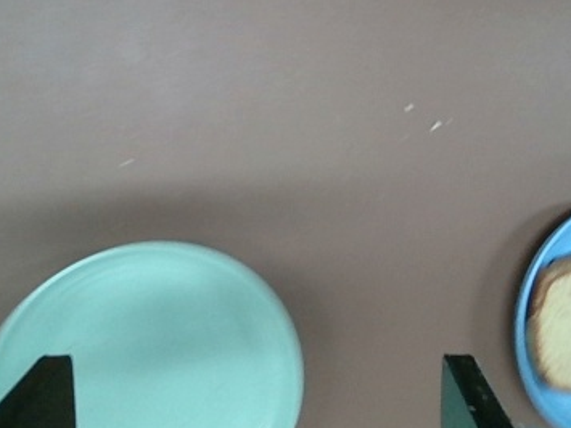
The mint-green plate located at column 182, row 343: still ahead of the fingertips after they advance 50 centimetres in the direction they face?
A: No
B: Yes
A: No
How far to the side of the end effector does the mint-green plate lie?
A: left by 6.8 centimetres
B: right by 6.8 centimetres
A: left by 6.8 centimetres
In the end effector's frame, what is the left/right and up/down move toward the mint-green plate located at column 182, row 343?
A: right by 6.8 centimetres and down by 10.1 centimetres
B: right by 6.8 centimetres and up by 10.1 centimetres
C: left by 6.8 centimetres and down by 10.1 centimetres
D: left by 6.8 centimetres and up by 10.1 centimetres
C: left by 6.8 centimetres and down by 10.1 centimetres
